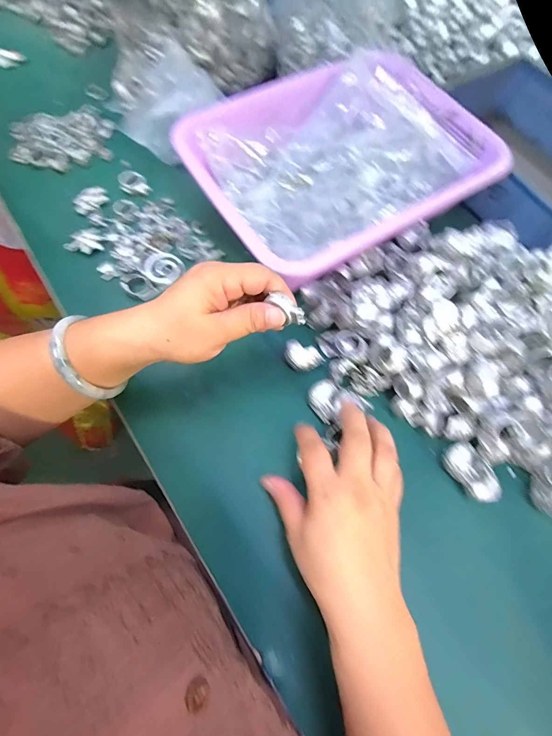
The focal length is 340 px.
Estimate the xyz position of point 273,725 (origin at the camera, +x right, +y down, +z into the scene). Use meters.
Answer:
(-0.001, 0.189, 0.181)

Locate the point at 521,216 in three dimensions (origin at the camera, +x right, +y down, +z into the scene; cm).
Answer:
(28.0, -17.2, 39.0)

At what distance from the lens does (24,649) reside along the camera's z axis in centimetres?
13.7

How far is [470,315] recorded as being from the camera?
0.946 feet

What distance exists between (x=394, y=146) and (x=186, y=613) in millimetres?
457

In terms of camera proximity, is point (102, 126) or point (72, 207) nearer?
point (72, 207)

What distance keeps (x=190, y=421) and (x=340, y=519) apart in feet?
0.556

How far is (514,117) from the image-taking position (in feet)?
1.477

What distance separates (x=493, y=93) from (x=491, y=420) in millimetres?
433

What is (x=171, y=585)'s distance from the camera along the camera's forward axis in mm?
203

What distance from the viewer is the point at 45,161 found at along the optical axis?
0.416 m

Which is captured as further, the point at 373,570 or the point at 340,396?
the point at 340,396

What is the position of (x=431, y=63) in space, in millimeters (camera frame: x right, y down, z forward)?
(235, -462, 519)

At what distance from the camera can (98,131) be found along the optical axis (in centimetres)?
44.1

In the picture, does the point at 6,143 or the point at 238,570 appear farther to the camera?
the point at 6,143

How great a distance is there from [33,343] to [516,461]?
0.407m

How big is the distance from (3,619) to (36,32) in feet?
2.487

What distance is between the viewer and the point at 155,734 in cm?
15.2

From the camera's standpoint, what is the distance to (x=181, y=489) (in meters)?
0.324

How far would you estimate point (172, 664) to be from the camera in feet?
0.541

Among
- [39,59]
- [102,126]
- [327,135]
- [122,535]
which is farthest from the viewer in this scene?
[39,59]

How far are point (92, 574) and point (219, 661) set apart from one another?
3.21 inches

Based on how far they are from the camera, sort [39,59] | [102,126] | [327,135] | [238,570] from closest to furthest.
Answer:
[238,570] < [327,135] < [102,126] < [39,59]
